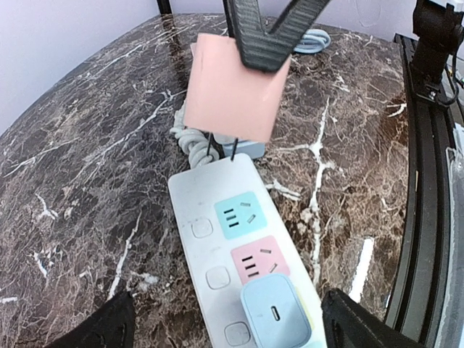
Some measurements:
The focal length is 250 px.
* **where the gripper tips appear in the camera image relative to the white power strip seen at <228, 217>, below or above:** below
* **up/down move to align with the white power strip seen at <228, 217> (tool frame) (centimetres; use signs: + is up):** -2.1
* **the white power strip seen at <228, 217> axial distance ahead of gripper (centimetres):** 9.8
